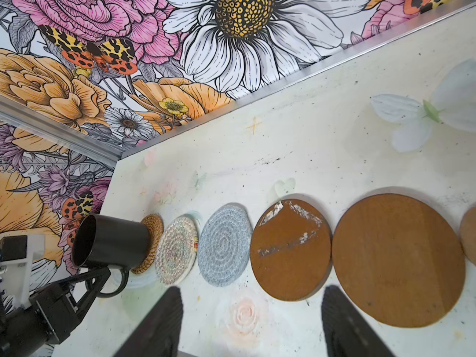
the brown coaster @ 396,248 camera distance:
23.0 cm
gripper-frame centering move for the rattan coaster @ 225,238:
left by 3.5 cm, then down by 17.7 cm
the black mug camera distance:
41.1 cm
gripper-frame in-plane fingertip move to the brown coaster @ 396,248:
right by 13.8 cm, then down by 8.6 cm
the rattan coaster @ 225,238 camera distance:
36.8 cm
